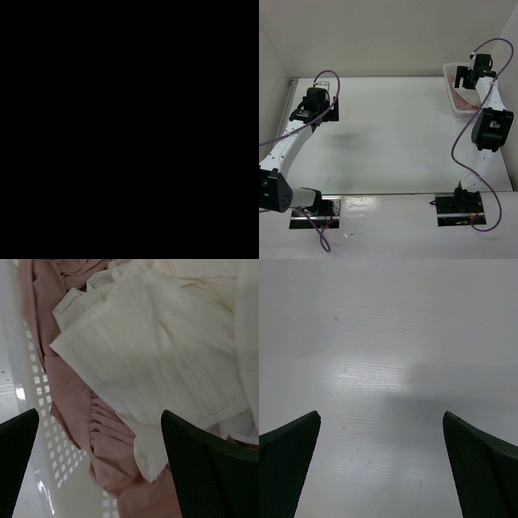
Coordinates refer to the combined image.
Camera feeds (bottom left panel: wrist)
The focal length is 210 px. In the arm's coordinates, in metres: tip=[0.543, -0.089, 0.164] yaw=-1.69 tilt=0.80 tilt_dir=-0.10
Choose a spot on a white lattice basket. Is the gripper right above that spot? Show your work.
White lattice basket: at (33, 383)
Where the gripper would land: (103, 402)
Error right in the picture ≈ -0.060 m
Error up in the picture ≈ 0.020 m
Picture right, in the arm's axes = (cos(yaw), sin(yaw)) = (cos(-1.69), sin(-1.69)) = (-0.119, -0.993)
Picture up, in the arm's axes = (-sin(yaw), cos(yaw)) = (0.993, -0.119)
Move = error right * picture right + error up * picture up = -0.060 * (-0.119, -0.993) + 0.020 * (0.993, -0.119) = (0.027, 0.057) m
Goal = tip + move = (0.543, -0.089) + (0.027, 0.057) = (0.570, -0.032) m
Length of the move = sqrt(0.027^2 + 0.057^2) = 0.063 m
Lined up (within 0.02 m)? 0.063 >= 0.02, so no
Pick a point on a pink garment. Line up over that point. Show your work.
Pink garment: at (73, 405)
Where the gripper would land: (103, 402)
Error right in the picture ≈ -0.030 m
Error up in the picture ≈ -0.004 m
Picture right, in the arm's axes = (cos(yaw), sin(yaw)) = (cos(-1.69), sin(-1.69)) = (-0.119, -0.993)
Picture up, in the arm's axes = (-sin(yaw), cos(yaw)) = (0.993, -0.119)
Move = error right * picture right + error up * picture up = -0.030 * (-0.119, -0.993) + (-0.004) * (0.993, -0.119) = (0.000, 0.030) m
Goal = tip + move = (0.543, -0.089) + (0.000, 0.030) = (0.543, -0.059) m
Length of the move = sqrt(0.000^2 + 0.030^2) = 0.030 m
Lined up before moving (within 0.02 m)? 0.030 >= 0.02, so no
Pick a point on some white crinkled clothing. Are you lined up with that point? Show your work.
White crinkled clothing: at (162, 350)
Where the gripper would land: (103, 402)
Error right in the picture ≈ 0.055 m
Error up in the picture ≈ 0.049 m
Picture right, in the arm's axes = (cos(yaw), sin(yaw)) = (cos(-1.69), sin(-1.69)) = (-0.119, -0.993)
Picture up, in the arm's axes = (-sin(yaw), cos(yaw)) = (0.993, -0.119)
Move = error right * picture right + error up * picture up = 0.055 * (-0.119, -0.993) + 0.049 * (0.993, -0.119) = (0.042, -0.060) m
Goal = tip + move = (0.543, -0.089) + (0.042, -0.060) = (0.585, -0.149) m
Length of the move = sqrt(0.042^2 + (-0.060)^2) = 0.073 m
Lined up (within 0.02 m)? 0.073 >= 0.02, so no
